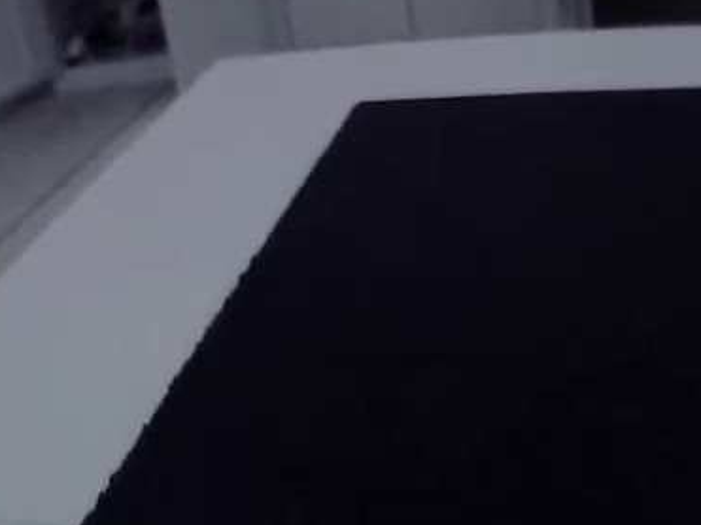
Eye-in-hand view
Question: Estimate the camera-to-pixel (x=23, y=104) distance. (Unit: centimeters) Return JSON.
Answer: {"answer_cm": 422.4}

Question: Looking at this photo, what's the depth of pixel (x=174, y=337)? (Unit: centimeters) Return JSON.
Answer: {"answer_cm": 60.1}

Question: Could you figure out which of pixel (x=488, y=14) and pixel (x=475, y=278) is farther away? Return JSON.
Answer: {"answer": "pixel (x=488, y=14)"}

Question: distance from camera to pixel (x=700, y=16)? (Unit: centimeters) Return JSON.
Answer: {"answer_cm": 156.6}

